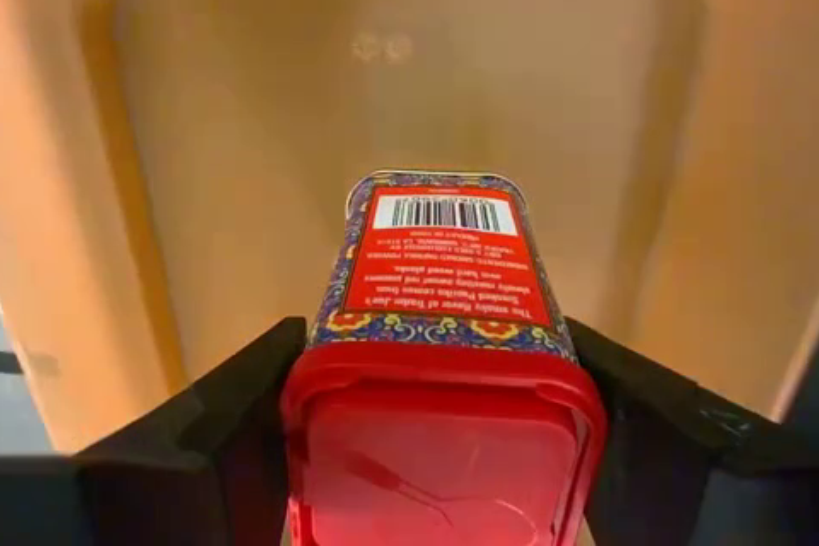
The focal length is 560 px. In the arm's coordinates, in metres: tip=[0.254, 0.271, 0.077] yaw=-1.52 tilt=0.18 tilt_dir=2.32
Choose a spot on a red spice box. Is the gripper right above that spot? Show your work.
Red spice box: pixel (441, 273)
Where the gripper would land: (427, 340)
Offset right in the image ≈ 0.002 m
Offset up in the image ≈ 0.019 m
Image right, in the arm's axes = (cos(yaw), sin(yaw)) = (cos(-1.52), sin(-1.52)) = (0.051, -0.999)
Image up, in the arm's axes = (-sin(yaw), cos(yaw)) = (0.999, 0.051)
Move = offset right * image right + offset up * image up = 0.002 * (0.051, -0.999) + 0.019 * (0.999, 0.051) = (0.019, -0.001) m
New position = tip + move = (0.254, 0.271) + (0.019, -0.001) = (0.273, 0.270) m
Distance to move = sqrt(0.019^2 + (-0.001)^2) = 0.019 m
Lined up (within 0.02 m)? 0.019 < 0.02, so yes
